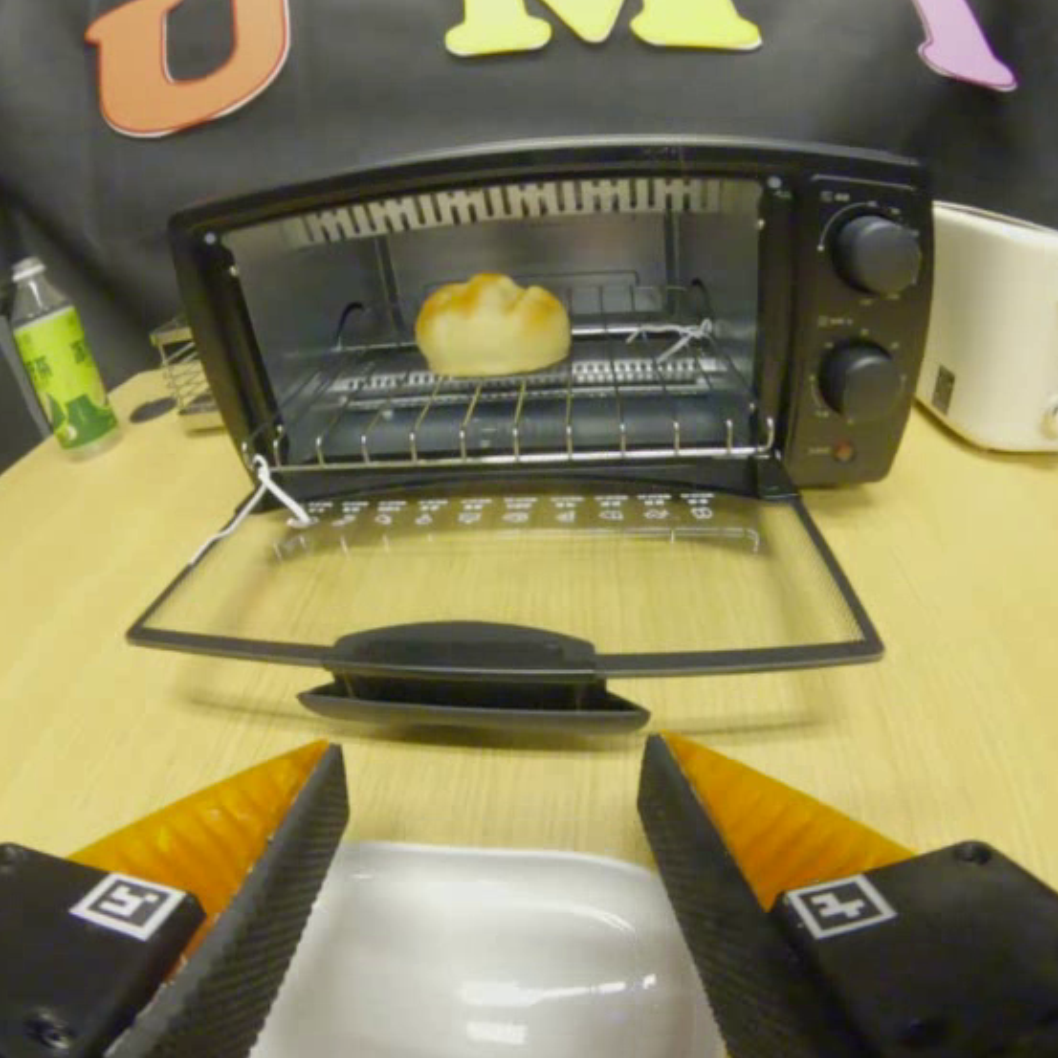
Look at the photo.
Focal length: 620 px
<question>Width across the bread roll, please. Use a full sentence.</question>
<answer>Width-wise, the bread roll comes in at 2.7 inches.</answer>
